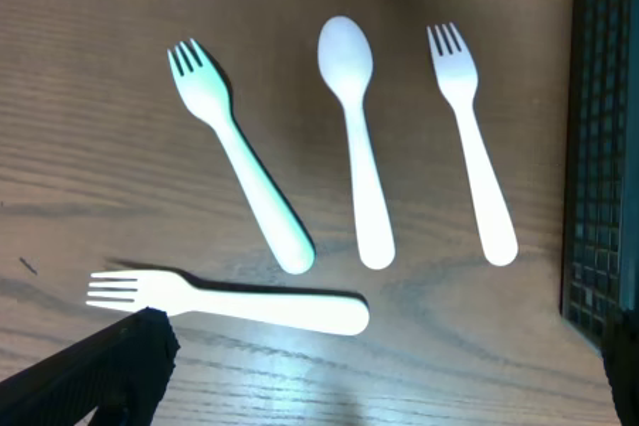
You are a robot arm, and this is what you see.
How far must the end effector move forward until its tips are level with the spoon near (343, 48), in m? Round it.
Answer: 0.22
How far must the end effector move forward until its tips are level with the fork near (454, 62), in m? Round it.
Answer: 0.22
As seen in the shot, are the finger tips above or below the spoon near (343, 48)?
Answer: below
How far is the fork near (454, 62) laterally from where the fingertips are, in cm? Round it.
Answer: 5 right
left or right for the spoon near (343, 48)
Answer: left
